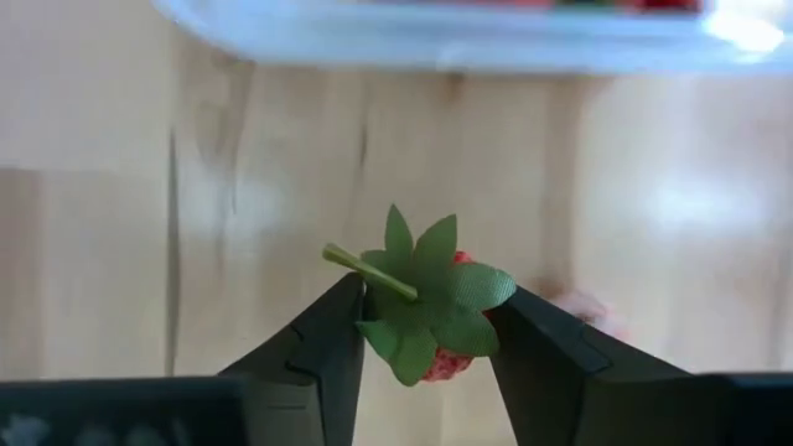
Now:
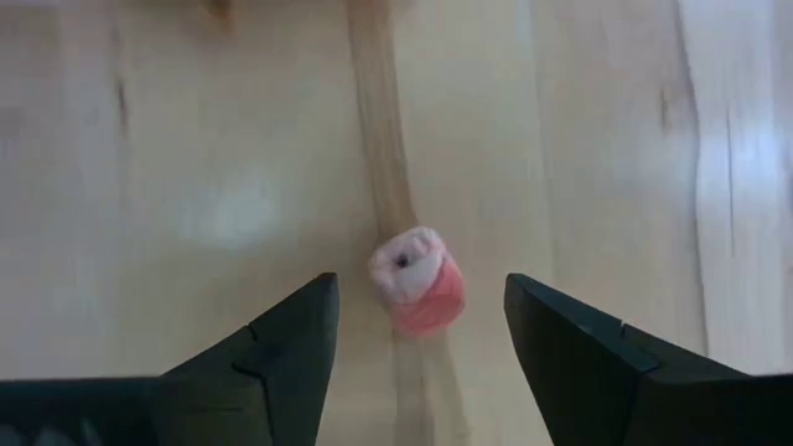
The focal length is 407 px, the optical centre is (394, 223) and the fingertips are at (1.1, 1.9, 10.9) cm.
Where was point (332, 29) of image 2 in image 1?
[538, 105]
